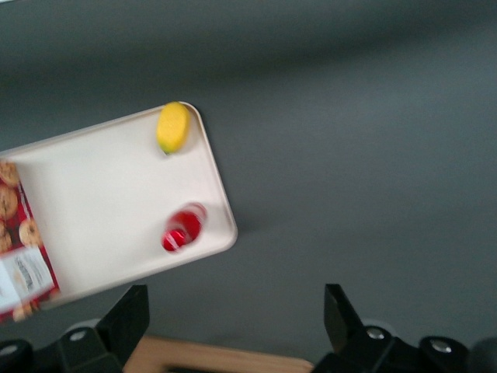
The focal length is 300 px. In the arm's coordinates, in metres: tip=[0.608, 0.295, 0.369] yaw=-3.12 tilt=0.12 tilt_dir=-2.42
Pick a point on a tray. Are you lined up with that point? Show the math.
Tray: at (109, 203)
Spot straight below the gripper: (228, 206)
Offset right in the picture ≈ -0.203 m
Offset up in the picture ≈ 0.012 m
Picture right, in the arm's axes = (cos(yaw), sin(yaw)) = (cos(-3.12), sin(-3.12)) = (-1.000, -0.022)
Picture up, in the arm's axes = (-sin(yaw), cos(yaw)) = (0.022, -1.000)
Move = offset right * picture right + offset up * picture up = -0.203 * (-1.000, -0.022) + 0.012 * (0.022, -1.000) = (0.203, -0.008) m
Target = tip + move = (0.608, 0.295) + (0.203, -0.008) = (0.811, 0.287) m
Length of the move = sqrt(0.203^2 + (-0.008)^2) = 0.203 m
Lined up (within 0.02 m)? 0.203 >= 0.02, so no
